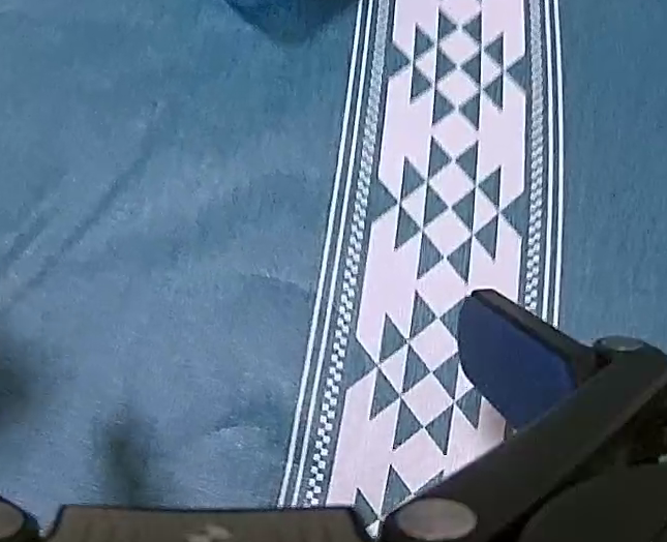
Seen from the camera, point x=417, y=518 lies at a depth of 6 centimeters.
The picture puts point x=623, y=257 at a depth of 23 centimeters.
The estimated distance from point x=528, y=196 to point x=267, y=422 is 10 centimeters.
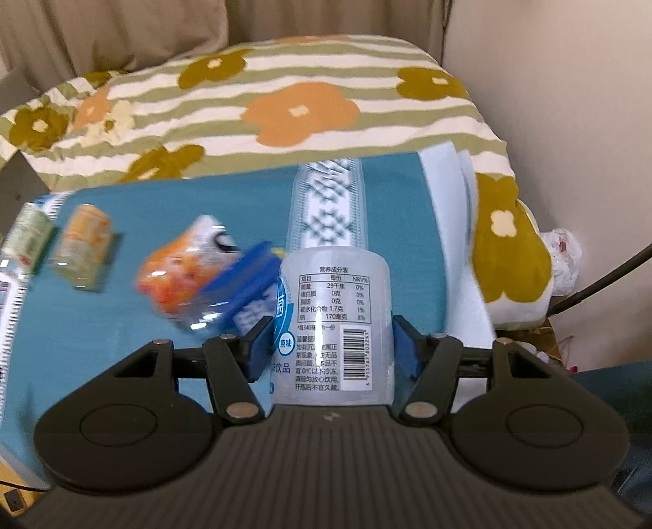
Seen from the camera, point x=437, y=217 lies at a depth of 29 centimeters.
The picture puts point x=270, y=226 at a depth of 30 centimeters.
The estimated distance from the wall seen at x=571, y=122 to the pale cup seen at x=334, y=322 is 69 centimeters.
